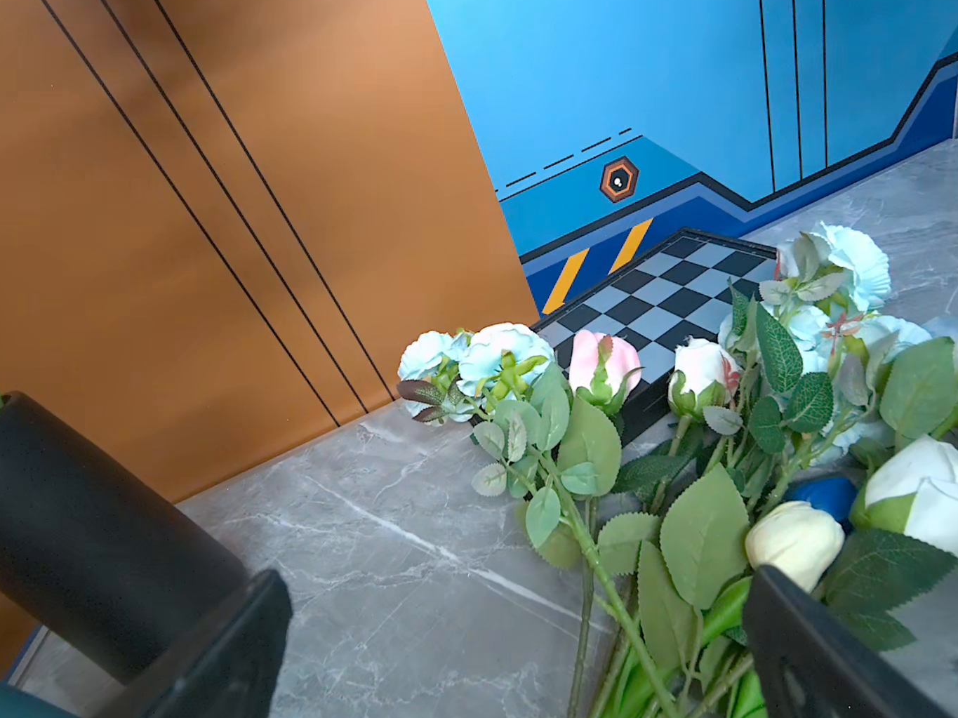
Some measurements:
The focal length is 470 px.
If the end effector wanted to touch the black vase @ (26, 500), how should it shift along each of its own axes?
In the end effector's own frame, reaching the black vase @ (26, 500) takes a move of 28.9 centimetres left, 12.2 centimetres down and 14.0 centimetres forward.
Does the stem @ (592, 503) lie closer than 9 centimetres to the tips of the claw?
nope
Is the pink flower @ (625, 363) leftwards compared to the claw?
nope
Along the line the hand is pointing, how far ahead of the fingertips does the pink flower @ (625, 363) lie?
22.9 centimetres along the approach axis.
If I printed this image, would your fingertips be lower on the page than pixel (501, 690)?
Nope.
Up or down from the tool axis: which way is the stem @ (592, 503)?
To aim directly at the stem @ (592, 503), the end effector must shift, in its own frame, down.
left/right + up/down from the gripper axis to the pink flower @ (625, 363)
The gripper should go 7.6 centimetres right and 8.8 centimetres down.
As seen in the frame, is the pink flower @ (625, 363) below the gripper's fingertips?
Nope.
